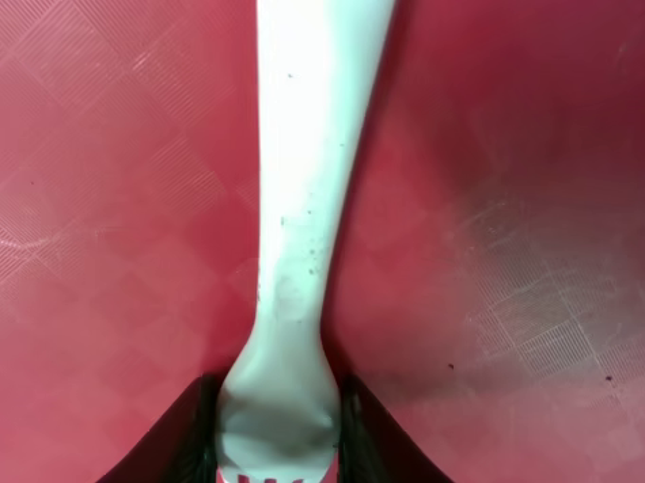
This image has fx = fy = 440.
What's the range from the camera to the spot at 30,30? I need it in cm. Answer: 6.3
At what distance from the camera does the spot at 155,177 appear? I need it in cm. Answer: 7.4
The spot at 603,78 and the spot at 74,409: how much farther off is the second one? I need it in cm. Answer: 2.1
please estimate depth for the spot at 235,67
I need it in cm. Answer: 6.8
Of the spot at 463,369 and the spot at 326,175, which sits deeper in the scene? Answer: spot at 463,369
